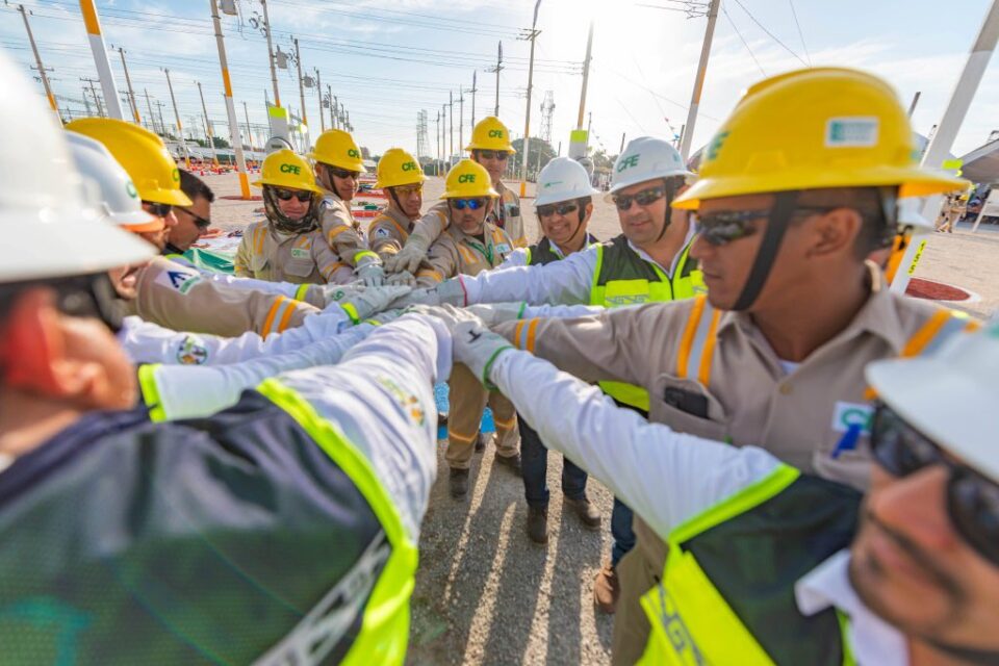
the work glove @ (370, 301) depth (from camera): 1294 mm
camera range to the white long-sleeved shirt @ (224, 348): 1019 mm
